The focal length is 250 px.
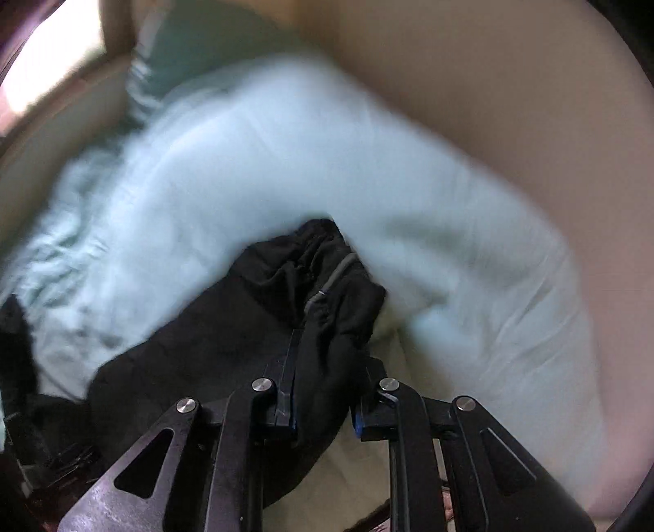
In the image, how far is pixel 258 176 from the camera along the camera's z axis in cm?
16.4

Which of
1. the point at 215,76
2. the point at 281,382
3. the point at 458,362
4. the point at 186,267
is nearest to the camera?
the point at 281,382

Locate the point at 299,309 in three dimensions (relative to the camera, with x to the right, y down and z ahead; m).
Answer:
(-0.014, 0.019, 0.129)

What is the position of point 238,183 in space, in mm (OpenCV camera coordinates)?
(-64, -65, 169)

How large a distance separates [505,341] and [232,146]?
0.23 m

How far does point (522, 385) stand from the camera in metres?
0.09

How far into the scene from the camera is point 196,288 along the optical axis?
6.79 inches

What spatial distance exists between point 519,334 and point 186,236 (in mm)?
240

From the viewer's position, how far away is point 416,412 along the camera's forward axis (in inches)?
2.42

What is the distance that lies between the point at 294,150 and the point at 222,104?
0.459 feet

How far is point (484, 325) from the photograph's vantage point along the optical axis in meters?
0.11

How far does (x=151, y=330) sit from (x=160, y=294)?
39mm

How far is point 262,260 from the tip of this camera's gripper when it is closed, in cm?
5.8

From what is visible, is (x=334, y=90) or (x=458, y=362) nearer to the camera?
(x=458, y=362)

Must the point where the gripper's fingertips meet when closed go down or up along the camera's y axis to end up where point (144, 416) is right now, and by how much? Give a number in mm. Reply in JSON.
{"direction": "down", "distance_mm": 81}

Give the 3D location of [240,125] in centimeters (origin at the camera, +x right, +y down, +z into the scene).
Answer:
(-7.4, -12.7, 18.1)

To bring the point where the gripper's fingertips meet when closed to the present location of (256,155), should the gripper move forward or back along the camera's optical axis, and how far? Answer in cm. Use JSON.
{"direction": "forward", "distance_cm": 3.8}

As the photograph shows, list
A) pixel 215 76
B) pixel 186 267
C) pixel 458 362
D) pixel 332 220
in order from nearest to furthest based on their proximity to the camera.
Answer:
pixel 458 362 < pixel 332 220 < pixel 186 267 < pixel 215 76

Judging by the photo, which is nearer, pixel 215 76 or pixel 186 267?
pixel 186 267

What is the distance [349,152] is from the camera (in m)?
0.15

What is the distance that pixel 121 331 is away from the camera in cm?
21.9

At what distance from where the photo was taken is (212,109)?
21.4cm

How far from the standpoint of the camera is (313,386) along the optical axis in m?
0.07

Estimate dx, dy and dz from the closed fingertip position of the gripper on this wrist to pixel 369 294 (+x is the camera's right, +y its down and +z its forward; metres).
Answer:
(0.017, -0.027, -0.022)

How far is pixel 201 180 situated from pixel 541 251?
0.25m

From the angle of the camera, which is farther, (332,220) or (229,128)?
(229,128)

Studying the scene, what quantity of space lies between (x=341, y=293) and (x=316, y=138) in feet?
0.36
